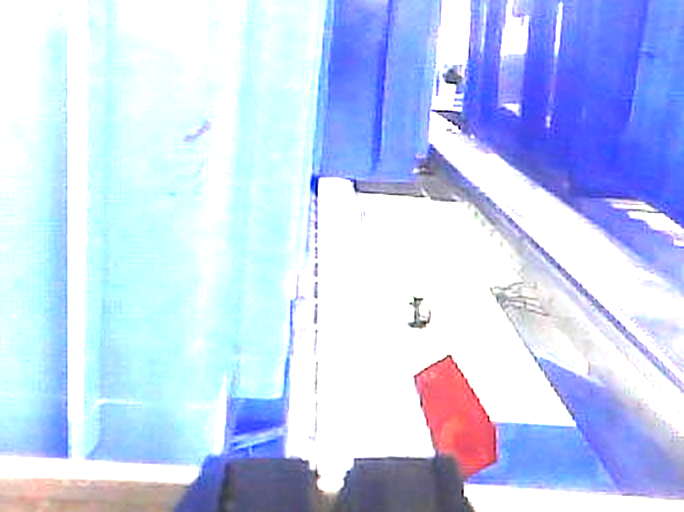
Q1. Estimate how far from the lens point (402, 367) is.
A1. Close to 9.9 in.

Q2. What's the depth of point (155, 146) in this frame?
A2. 7.4 in from the camera.

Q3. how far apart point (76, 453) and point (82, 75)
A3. About 3.1 in.

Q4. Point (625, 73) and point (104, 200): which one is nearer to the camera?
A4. Point (104, 200) is the nearer one.

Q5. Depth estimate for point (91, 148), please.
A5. 7.1 in.

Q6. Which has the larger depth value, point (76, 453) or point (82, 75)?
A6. The farther one is point (76, 453).

